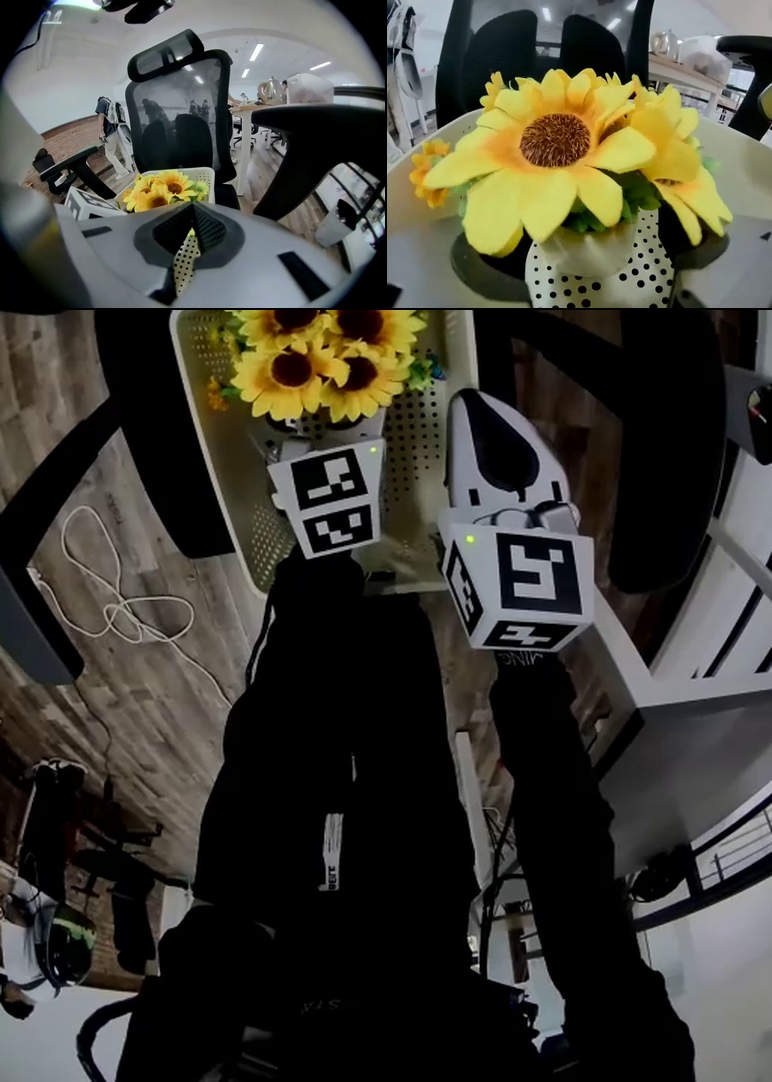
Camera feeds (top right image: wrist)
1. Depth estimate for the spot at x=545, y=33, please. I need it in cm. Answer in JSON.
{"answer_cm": 18.8}
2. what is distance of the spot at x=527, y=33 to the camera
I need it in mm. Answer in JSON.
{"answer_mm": 182}
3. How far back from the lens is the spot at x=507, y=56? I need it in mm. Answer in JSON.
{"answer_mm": 189}
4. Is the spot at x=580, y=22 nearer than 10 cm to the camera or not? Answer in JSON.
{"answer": false}
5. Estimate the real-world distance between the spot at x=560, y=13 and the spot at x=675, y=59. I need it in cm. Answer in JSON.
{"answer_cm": 71.0}
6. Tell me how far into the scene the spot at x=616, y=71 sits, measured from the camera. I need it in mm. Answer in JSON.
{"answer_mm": 235}
